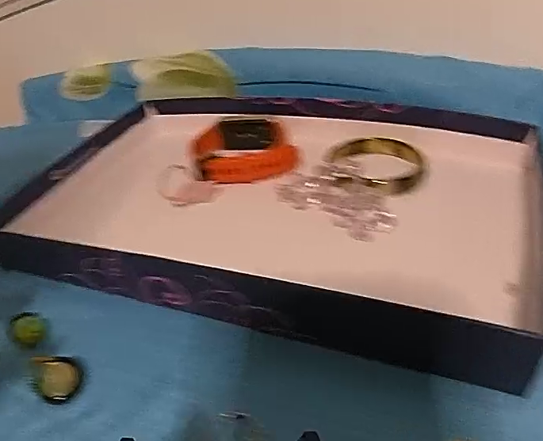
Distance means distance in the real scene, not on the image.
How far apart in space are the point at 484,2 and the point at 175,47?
294 mm

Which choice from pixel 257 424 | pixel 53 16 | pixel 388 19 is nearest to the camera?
pixel 257 424

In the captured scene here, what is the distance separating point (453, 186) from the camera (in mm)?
271

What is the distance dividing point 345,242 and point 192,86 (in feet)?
0.927

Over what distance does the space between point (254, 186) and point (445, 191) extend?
0.113 metres

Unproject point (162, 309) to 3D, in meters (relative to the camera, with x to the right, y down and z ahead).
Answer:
(-0.049, 0.040, 0.214)

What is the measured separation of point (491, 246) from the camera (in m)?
0.225

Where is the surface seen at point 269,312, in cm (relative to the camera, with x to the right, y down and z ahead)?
(-0.1, 3.5, 18.5)

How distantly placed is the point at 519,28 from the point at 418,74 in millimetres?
92

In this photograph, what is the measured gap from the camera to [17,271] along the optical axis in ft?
0.855

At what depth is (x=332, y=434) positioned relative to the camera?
0.151 m

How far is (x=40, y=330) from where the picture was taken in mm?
209

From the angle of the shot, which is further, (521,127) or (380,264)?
(521,127)

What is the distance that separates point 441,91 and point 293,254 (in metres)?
0.204

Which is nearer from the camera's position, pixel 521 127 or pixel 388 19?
pixel 521 127

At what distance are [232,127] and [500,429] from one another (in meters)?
0.256

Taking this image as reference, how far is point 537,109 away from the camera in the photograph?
320mm

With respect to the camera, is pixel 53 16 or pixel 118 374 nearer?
pixel 118 374

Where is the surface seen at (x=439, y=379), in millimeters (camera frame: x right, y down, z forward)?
(63, 55, 164)

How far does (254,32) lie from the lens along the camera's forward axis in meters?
0.425

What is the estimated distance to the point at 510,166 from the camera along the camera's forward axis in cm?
28.5

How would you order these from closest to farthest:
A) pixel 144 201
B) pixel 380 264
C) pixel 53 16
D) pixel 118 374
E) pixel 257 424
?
1. pixel 257 424
2. pixel 118 374
3. pixel 380 264
4. pixel 144 201
5. pixel 53 16

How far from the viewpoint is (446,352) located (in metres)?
0.157
